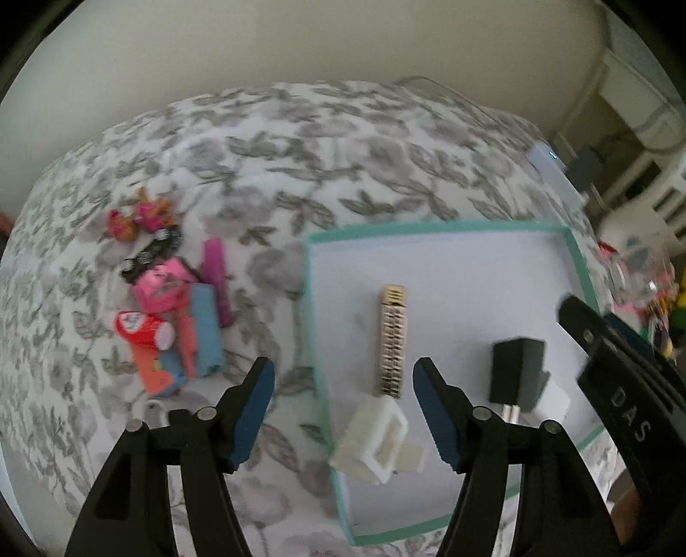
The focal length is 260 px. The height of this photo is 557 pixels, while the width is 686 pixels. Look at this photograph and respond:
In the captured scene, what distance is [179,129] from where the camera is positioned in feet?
0.917

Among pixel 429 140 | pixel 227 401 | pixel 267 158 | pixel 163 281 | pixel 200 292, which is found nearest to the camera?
pixel 227 401

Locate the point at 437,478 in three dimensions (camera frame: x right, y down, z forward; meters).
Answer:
(0.074, 0.141, 0.156)

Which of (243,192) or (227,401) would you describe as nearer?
(227,401)

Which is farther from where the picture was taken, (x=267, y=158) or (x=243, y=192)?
(x=267, y=158)

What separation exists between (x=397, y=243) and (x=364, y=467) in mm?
169

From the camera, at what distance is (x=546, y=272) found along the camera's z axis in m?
0.217

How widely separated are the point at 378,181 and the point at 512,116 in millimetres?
361

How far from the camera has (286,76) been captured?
320 millimetres

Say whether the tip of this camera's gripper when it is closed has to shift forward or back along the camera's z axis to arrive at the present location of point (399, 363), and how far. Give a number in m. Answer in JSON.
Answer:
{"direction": "forward", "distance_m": 0.036}

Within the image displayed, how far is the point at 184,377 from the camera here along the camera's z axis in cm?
16.7

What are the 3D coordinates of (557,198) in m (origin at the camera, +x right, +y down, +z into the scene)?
(0.308, -0.138, 0.263)

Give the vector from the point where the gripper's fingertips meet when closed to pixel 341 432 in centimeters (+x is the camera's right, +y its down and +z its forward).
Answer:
(0.0, 6.3, 3.8)

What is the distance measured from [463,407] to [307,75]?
18.93 inches

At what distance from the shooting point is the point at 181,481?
0.478 feet

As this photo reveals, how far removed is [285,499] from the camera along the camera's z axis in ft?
0.491

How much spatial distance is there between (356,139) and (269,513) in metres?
0.367

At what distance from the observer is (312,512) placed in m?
0.147

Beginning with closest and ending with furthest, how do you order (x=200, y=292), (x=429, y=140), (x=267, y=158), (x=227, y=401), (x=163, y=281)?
(x=227, y=401) < (x=163, y=281) < (x=200, y=292) < (x=267, y=158) < (x=429, y=140)

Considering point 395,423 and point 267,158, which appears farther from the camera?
point 267,158

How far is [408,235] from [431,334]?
0.266 feet

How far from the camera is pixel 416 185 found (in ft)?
0.805

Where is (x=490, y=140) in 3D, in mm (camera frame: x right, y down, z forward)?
(213, -221, 287)

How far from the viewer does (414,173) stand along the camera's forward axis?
0.822 ft

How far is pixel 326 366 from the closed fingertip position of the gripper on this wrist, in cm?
5.7

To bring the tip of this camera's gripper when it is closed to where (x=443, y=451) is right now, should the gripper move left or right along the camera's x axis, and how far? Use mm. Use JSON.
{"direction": "right", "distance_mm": 35}

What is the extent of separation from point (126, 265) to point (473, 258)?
1.022 ft
